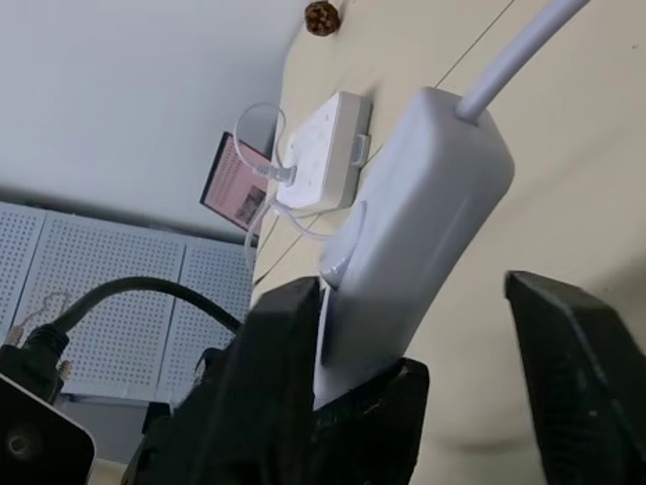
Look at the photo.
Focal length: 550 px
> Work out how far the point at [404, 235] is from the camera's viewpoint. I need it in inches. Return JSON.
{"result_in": 3.3}
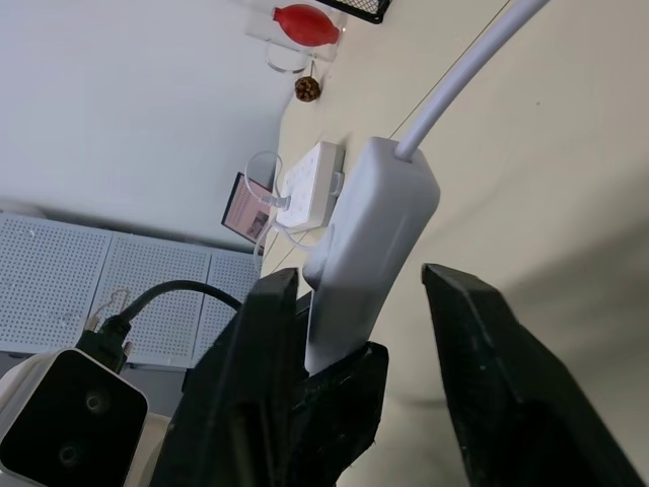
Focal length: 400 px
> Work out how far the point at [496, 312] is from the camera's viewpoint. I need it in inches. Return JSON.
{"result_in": 2.8}
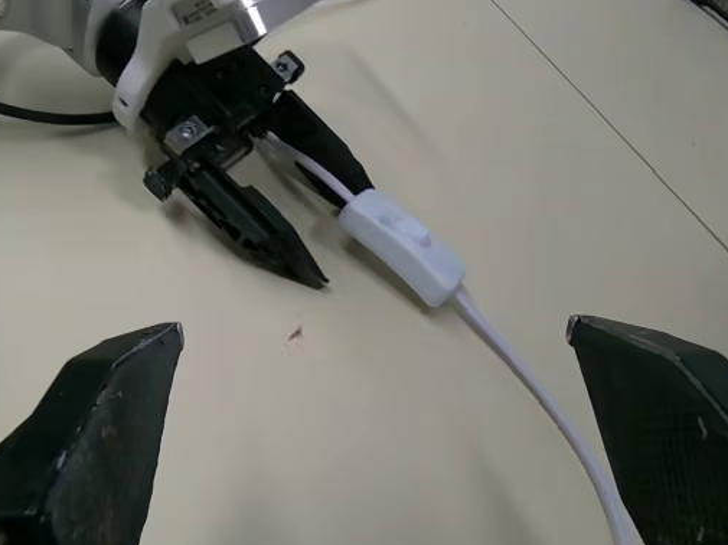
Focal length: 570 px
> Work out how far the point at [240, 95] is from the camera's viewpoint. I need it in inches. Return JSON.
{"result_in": 9.2}
